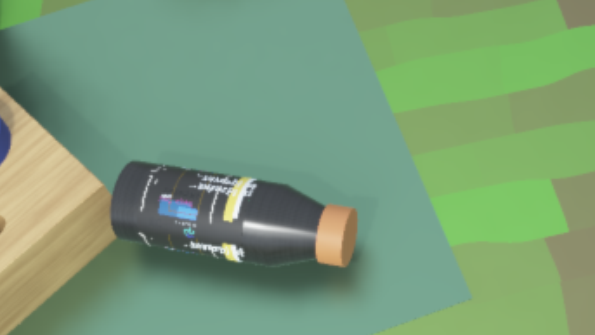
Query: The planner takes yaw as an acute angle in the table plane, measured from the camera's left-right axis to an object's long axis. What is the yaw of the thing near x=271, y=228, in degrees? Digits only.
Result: 16
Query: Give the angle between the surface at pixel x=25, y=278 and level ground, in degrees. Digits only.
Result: 90
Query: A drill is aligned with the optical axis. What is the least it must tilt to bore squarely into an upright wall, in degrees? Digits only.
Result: 57
